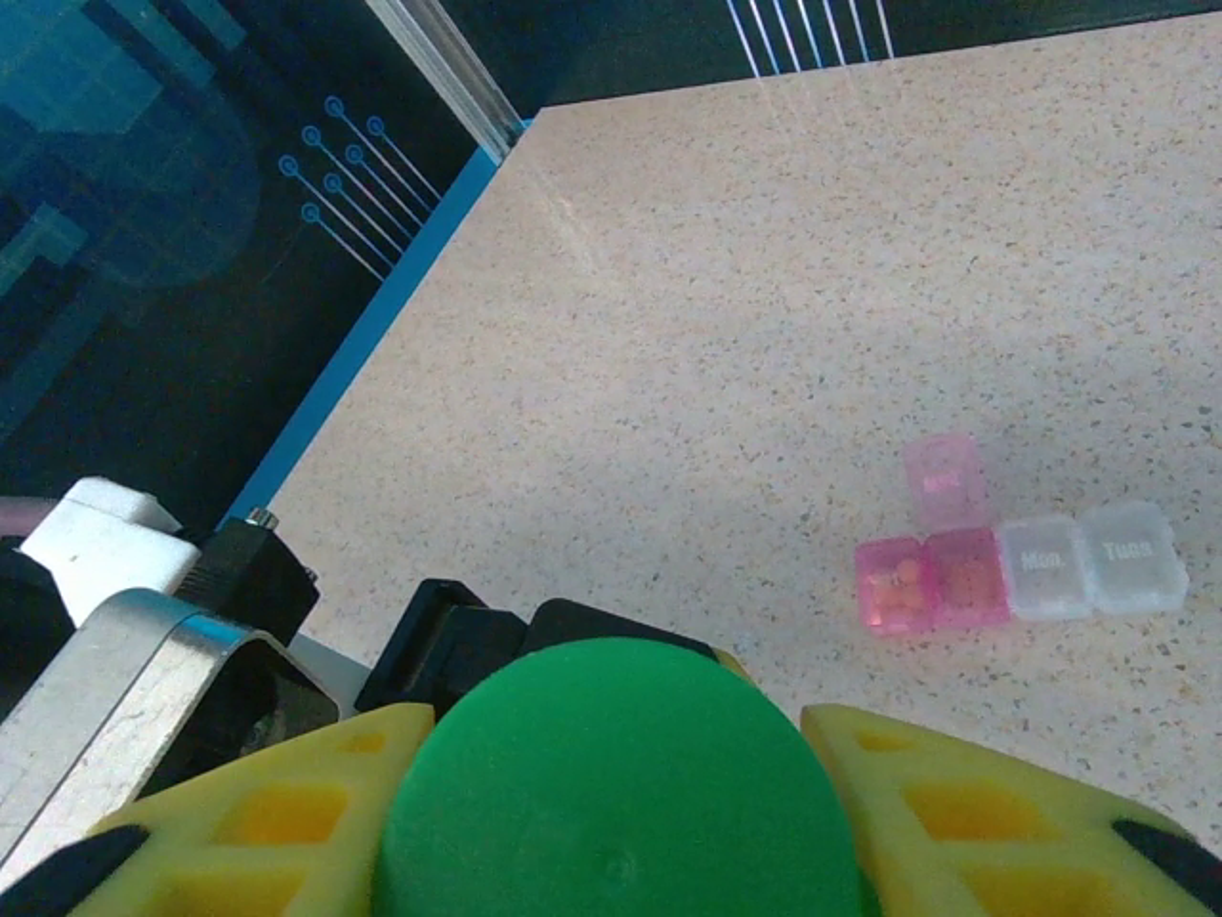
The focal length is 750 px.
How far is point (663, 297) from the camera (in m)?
0.516
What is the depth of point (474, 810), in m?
0.062
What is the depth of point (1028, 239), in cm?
39.2
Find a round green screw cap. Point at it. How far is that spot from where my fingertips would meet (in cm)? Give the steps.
Where the fingertips would meet: pixel (624, 744), depth ≈ 9.3 cm
Round green screw cap: pixel (617, 778), depth ≈ 6.4 cm
Forward = object depth - fingertip depth = 6.4 - 9.3 = -2.9 cm
Right of the fingertips ≈ -0.1 cm
Down from the fingertips ≈ -0.8 cm
Distance = sqrt(forward^2 + right^2 + down^2) = sqrt((-2.9)^2 + (-0.1)^2 + (-0.8)^2) = 3.0 cm
